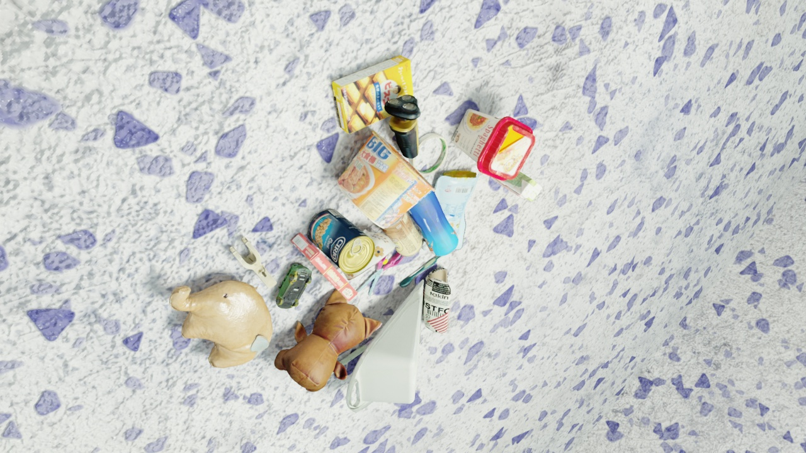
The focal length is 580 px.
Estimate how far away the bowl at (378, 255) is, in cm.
109.7
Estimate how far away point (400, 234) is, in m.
1.118
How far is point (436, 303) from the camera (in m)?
1.309
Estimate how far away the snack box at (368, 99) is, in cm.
96.4
